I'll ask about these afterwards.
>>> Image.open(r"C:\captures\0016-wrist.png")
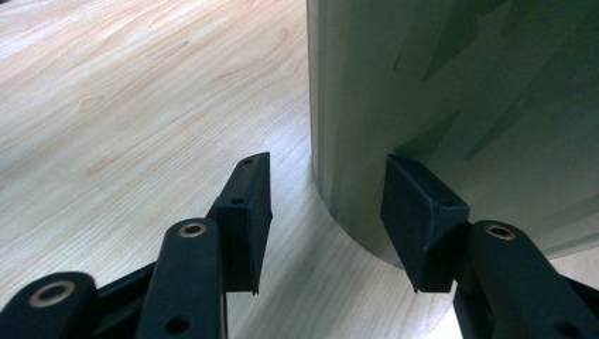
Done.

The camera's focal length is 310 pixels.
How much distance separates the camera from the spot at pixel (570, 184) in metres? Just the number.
0.078
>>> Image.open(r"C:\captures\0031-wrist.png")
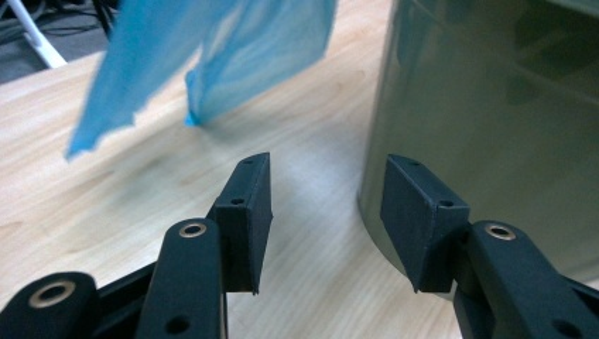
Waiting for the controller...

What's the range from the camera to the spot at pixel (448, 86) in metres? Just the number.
0.128
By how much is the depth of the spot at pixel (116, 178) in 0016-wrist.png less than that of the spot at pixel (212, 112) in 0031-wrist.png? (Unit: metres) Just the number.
0.108
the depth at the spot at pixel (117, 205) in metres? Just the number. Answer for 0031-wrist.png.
0.247
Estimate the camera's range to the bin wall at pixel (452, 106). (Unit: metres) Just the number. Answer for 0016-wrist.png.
0.093
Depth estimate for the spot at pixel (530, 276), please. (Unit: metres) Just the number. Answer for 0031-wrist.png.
0.056
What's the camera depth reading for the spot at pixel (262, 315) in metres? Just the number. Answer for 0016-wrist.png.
0.162
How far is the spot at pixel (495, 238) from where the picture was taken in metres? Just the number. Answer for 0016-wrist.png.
0.066
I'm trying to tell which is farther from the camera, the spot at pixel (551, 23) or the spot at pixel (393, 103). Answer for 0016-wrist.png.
spot at pixel (393, 103)
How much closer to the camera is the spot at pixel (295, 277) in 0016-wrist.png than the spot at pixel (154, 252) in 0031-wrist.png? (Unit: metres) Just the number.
0.050
